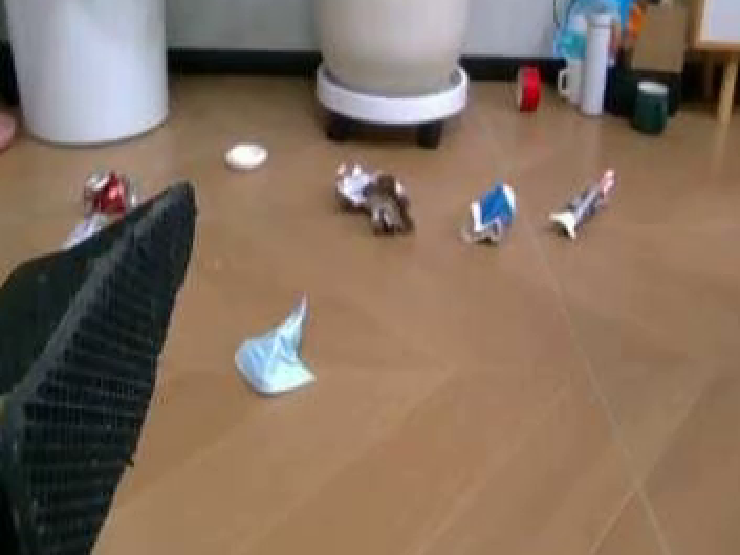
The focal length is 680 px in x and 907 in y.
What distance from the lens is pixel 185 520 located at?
0.820 meters

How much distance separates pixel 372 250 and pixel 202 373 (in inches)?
15.79

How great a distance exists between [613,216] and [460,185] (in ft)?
1.116

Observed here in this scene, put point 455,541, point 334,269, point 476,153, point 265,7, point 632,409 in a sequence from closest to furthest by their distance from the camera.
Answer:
point 455,541 < point 632,409 < point 334,269 < point 476,153 < point 265,7

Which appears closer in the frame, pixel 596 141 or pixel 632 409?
pixel 632 409

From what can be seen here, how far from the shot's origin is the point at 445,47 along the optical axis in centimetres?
161.1

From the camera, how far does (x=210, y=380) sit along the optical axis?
39.80 inches

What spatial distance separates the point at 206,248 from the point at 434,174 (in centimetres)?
55.0

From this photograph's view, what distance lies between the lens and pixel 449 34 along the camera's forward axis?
1608mm

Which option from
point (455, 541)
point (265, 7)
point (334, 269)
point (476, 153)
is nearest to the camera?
point (455, 541)

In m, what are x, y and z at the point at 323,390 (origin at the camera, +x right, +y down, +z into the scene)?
(-0.064, 0.119, 0.996)

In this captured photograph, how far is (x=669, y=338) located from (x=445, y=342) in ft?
1.232

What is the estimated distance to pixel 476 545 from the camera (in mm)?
791

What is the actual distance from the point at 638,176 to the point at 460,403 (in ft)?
2.828

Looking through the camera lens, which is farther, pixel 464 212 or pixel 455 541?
pixel 464 212

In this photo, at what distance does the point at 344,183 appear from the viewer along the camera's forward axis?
1.417 meters

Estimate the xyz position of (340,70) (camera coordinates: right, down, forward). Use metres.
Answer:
(-0.070, -0.386, 1.645)

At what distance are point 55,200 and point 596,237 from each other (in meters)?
1.124

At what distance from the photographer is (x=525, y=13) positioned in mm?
2078

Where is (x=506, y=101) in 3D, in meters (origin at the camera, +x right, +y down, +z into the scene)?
(0.411, -0.398, 1.978)

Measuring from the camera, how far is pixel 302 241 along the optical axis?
132.5 centimetres

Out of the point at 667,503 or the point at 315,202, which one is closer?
the point at 667,503

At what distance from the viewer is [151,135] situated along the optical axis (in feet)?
5.689
